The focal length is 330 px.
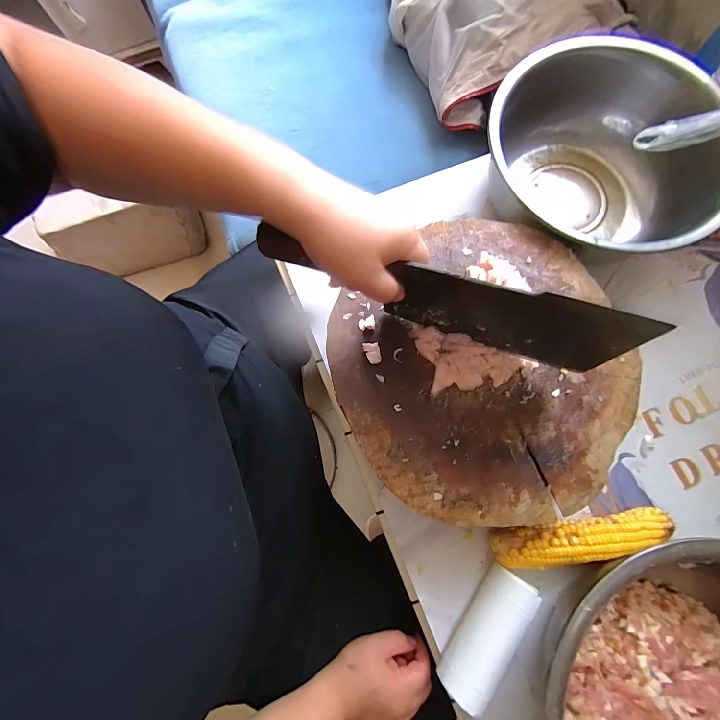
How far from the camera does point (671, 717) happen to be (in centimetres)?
26.3

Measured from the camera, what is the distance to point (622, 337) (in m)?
0.229

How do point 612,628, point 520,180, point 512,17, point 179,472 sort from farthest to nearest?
point 512,17 → point 520,180 → point 612,628 → point 179,472

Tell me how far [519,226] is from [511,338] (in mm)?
157

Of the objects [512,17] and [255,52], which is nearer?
[512,17]

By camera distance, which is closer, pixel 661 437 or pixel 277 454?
pixel 277 454

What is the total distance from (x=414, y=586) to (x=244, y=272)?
19.05 inches

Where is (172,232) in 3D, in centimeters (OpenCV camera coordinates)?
(-54.2, -36.8, 96.0)

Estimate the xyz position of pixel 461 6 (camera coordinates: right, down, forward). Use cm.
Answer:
(18.3, -63.7, 60.0)

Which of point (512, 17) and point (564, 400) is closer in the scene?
point (564, 400)

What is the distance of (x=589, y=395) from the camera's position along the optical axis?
0.325 m

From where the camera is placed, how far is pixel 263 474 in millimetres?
321

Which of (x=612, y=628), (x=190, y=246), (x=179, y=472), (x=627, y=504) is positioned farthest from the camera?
(x=190, y=246)

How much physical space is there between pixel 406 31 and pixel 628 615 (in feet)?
3.195

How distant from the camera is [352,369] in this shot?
0.331 meters

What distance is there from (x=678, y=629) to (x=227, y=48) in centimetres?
124.4

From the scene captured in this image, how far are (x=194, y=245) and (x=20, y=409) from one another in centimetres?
102.0

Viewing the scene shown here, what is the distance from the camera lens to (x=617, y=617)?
0.309 m

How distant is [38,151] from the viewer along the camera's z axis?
0.714 feet

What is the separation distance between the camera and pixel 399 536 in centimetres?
38.0

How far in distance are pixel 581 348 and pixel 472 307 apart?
0.090 meters

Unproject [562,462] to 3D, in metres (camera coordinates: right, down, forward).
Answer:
(0.189, 0.096, 0.311)

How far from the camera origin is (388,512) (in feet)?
1.289
